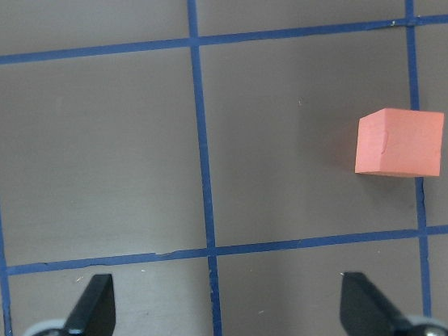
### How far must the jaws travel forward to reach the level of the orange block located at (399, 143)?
The orange block located at (399, 143) is 0.224 metres ahead.

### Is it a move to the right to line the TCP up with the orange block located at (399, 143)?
yes

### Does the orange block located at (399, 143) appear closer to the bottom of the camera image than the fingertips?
No.

